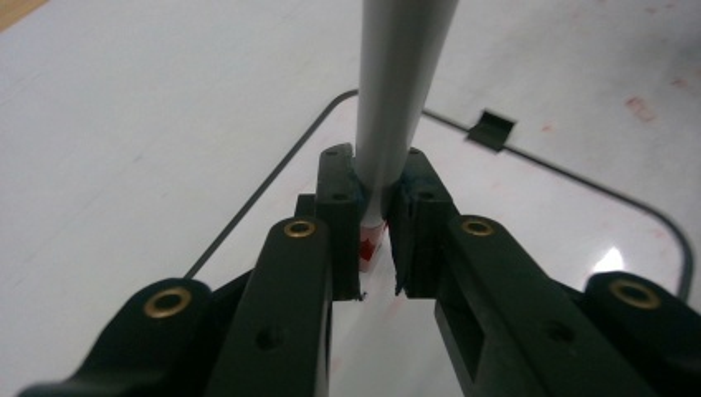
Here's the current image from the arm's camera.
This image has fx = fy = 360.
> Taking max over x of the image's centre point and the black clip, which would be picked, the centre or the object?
the object
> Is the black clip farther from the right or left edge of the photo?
left
